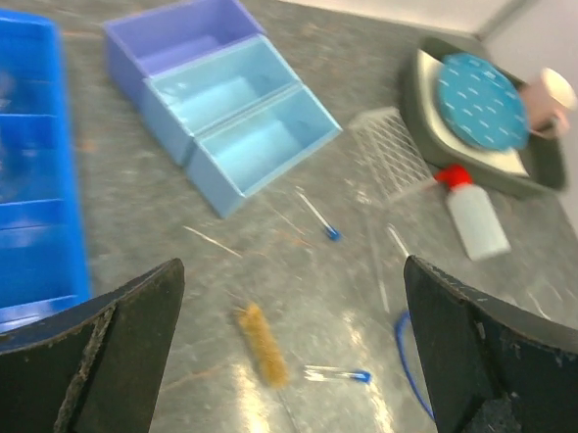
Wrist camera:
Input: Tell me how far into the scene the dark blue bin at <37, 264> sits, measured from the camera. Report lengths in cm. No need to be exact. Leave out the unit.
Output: 35
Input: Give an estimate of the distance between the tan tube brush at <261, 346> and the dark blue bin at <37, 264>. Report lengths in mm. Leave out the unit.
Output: 223
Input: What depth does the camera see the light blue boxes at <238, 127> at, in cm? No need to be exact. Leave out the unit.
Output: 45
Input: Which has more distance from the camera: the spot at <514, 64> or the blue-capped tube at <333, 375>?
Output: spot at <514, 64>
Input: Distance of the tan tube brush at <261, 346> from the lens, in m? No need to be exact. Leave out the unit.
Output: 0.39
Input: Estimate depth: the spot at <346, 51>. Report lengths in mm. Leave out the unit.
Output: 650
